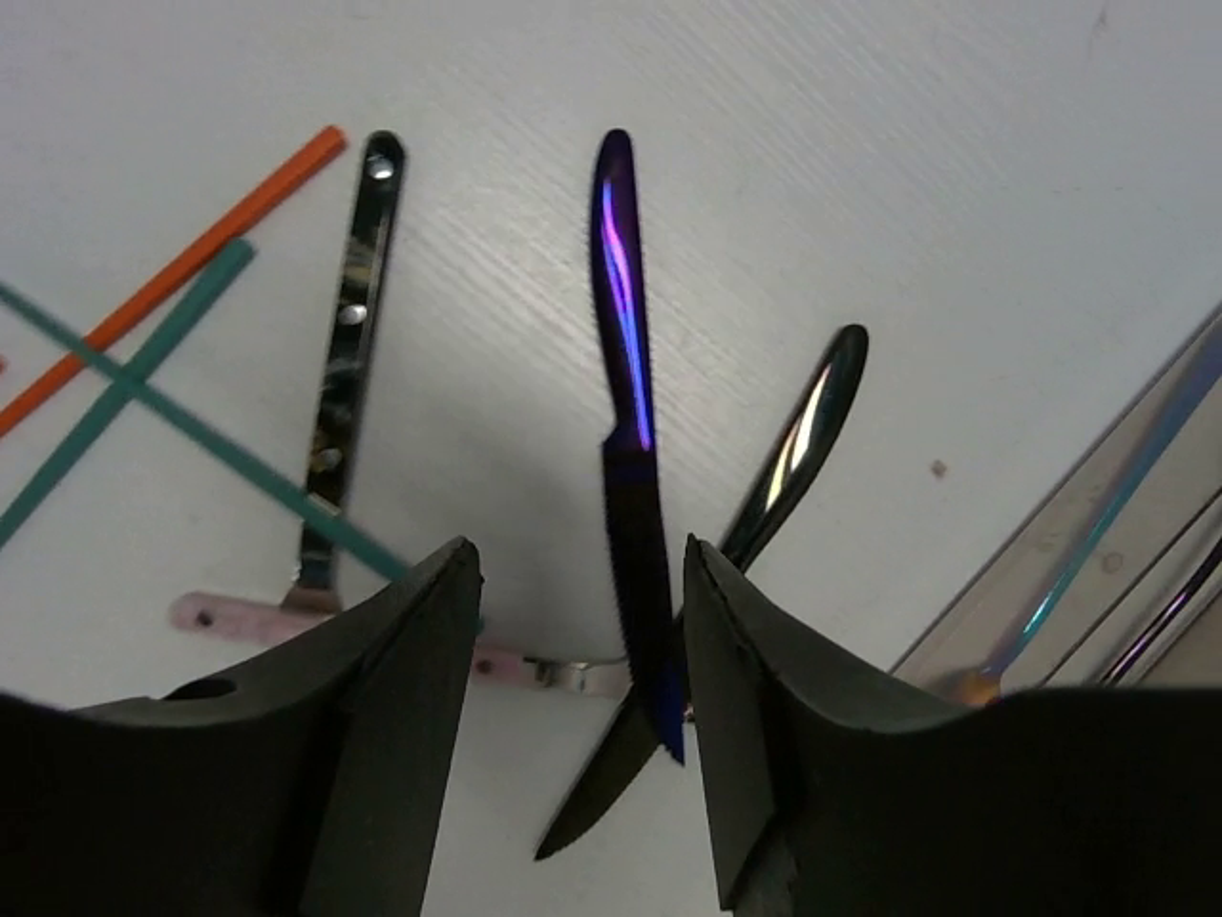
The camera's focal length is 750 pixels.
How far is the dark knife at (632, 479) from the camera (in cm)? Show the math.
Actual size ≈ 20.2 cm
Opposite edges: (601, 149), (657, 740)
Apparent size = √((657 - 601)² + (740 - 149)²) = 594 px
Depth = focal length × actual size / apparent size = 750 × 20.2 / 594 = 25.5 cm
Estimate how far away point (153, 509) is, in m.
0.243
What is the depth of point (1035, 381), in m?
0.265
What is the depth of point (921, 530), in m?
0.268
